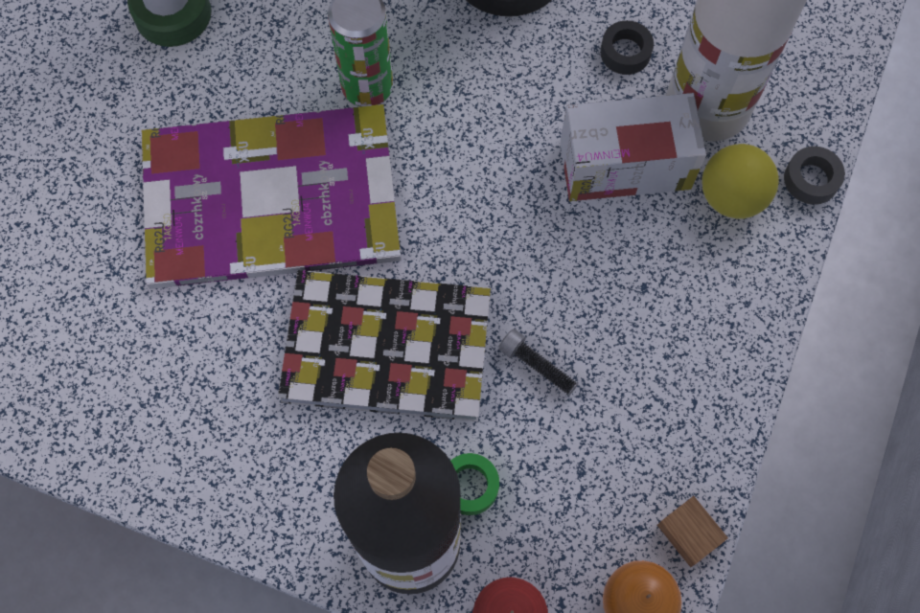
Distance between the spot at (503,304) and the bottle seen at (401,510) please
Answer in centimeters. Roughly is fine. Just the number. 38
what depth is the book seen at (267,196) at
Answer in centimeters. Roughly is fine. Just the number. 111
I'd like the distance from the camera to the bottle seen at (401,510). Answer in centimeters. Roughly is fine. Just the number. 75
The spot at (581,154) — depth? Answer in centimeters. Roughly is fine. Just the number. 106
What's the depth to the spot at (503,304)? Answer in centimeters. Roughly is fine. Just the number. 109
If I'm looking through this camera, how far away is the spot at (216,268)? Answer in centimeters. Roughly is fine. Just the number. 109
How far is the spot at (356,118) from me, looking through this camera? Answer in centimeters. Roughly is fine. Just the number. 114
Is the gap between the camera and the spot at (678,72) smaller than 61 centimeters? no
